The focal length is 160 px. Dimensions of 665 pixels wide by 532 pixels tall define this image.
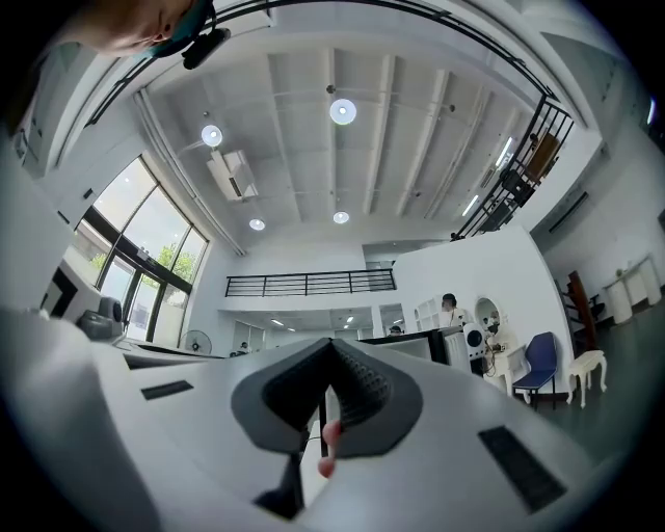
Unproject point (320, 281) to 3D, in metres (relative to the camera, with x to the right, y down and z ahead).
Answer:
(-0.396, 0.615, 4.955)

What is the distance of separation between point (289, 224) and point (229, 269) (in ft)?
9.429

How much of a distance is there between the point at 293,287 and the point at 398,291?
330.9cm

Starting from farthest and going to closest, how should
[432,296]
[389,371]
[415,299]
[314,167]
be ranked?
[314,167]
[415,299]
[432,296]
[389,371]

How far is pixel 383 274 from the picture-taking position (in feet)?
16.511

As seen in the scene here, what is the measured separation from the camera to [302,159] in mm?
3941

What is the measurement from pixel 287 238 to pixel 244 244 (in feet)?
5.808

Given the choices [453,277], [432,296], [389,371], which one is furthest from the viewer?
[432,296]

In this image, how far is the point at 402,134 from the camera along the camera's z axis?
353.0 centimetres

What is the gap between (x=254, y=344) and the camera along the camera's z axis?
17.805 feet

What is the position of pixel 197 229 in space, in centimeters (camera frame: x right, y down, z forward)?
(-416.3, -101.1, 389.2)

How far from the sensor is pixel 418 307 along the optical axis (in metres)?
3.344

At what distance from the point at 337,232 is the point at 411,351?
557.4cm

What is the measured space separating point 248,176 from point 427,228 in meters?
6.485

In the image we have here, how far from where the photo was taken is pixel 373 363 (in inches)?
2.71

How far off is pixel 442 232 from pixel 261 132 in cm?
697.4

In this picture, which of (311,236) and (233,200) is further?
(311,236)

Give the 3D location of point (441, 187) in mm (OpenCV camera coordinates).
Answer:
(3858, -2655, 4624)

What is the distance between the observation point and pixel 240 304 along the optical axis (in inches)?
180.85

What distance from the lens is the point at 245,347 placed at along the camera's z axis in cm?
496.9

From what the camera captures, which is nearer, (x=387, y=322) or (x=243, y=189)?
(x=243, y=189)

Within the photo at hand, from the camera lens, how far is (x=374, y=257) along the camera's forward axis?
5706 millimetres

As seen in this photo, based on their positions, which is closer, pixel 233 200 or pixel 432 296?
pixel 432 296
